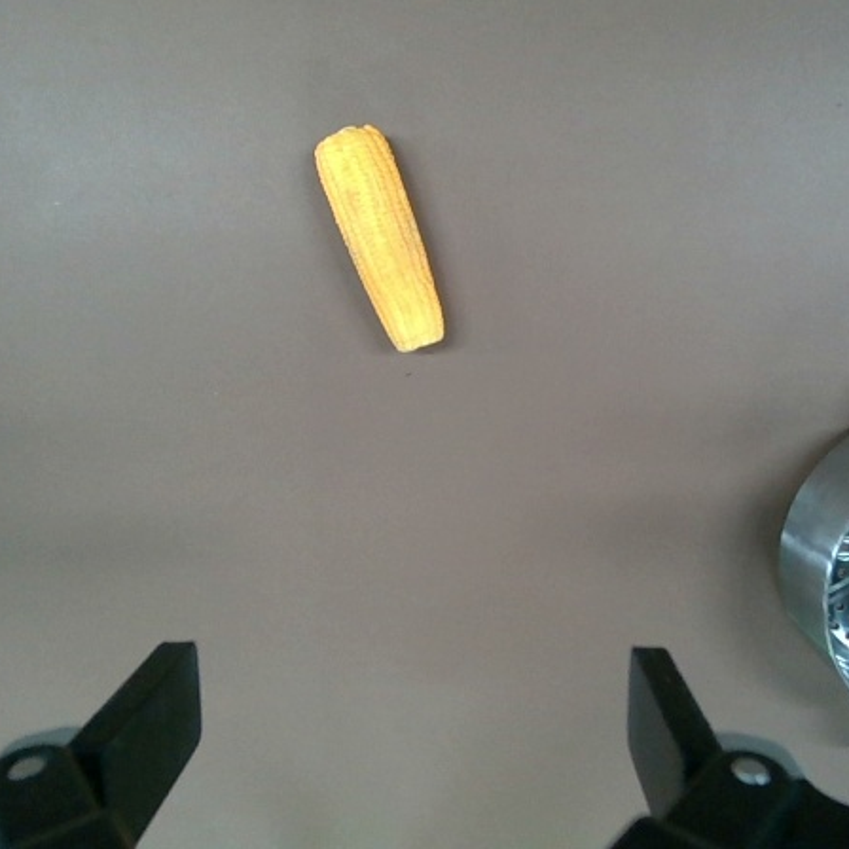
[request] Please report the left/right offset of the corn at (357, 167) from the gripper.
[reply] Left by 59 mm.
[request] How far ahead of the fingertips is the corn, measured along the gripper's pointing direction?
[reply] 336 mm.
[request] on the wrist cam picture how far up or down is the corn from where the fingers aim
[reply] Up by 172 mm.
